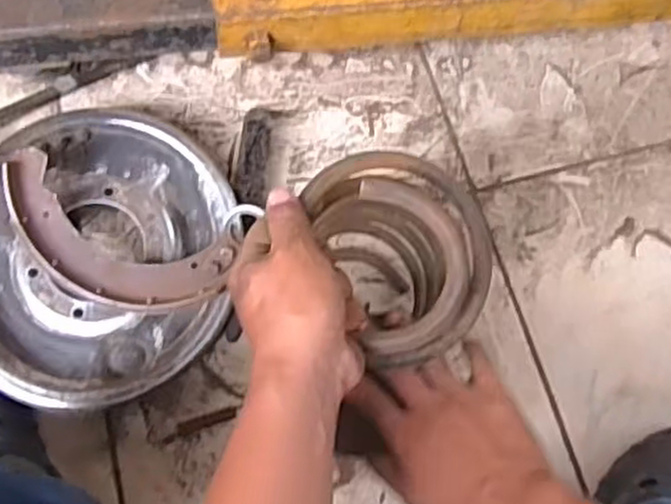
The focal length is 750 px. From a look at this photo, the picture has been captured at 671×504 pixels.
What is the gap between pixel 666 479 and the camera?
686 millimetres

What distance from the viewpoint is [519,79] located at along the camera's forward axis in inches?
32.61

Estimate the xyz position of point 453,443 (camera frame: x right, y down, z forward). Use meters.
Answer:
(0.070, 0.110, 0.482)

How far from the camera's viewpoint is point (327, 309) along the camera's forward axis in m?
0.406

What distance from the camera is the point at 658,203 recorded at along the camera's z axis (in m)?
0.811

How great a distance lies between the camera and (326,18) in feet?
2.119

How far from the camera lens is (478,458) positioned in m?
0.474

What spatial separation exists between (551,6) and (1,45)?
1.653ft

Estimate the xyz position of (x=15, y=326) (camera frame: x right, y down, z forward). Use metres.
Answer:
(-0.291, 0.062, 0.683)

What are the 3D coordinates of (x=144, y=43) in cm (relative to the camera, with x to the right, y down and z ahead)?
(-17.4, -19.1, 64.7)

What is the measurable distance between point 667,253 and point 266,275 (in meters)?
0.535

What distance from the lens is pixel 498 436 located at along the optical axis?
47.9 cm

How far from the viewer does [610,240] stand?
79.3cm

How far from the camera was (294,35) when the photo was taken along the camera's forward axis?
662 mm
